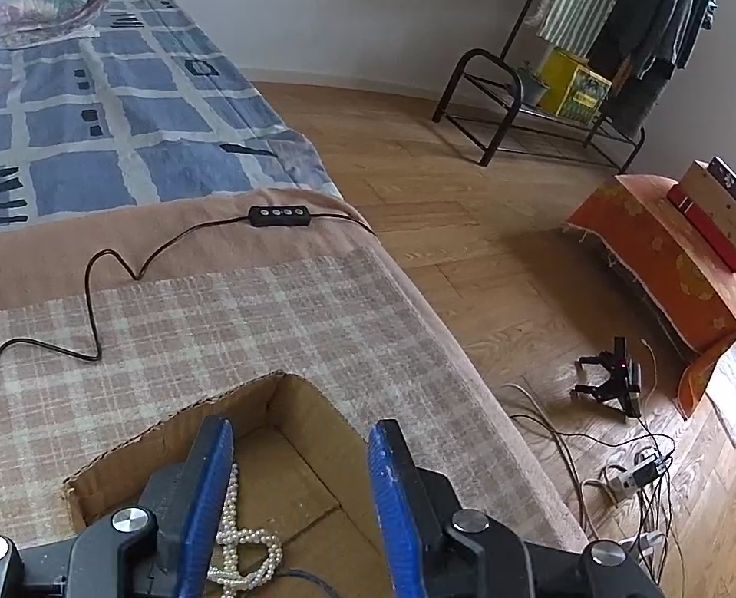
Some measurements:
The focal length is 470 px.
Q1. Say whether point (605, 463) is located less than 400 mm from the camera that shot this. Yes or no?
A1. no

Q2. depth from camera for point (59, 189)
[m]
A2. About 0.433 m from the camera.

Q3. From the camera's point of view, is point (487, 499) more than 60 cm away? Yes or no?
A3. no

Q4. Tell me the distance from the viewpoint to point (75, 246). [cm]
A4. About 37.1 cm.

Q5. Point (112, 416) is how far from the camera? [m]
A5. It's about 0.289 m away.

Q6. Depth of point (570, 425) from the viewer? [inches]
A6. That's 37.6 in.

